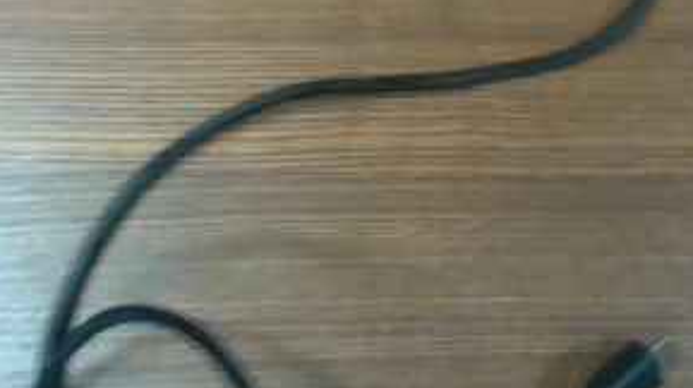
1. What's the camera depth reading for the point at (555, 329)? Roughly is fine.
It's about 27 centimetres away.
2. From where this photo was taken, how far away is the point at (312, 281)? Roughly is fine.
Roughly 27 centimetres.
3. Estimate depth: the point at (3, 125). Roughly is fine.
It's 29 centimetres away.
